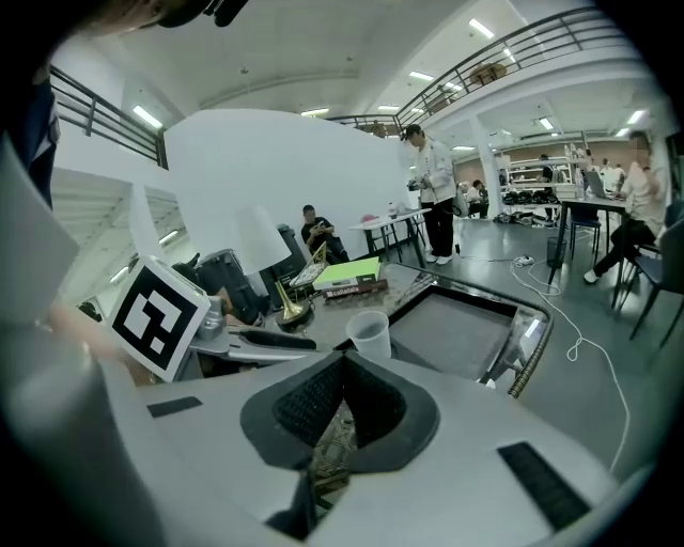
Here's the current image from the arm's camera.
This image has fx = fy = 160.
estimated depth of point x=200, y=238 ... 1.931 m
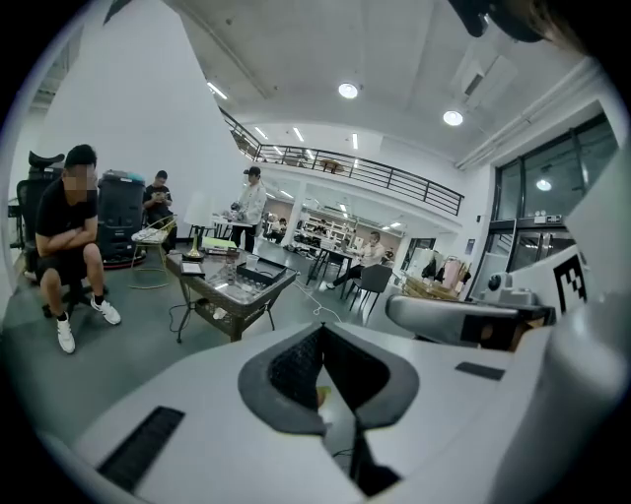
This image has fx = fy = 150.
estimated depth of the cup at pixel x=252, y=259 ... 0.781 m
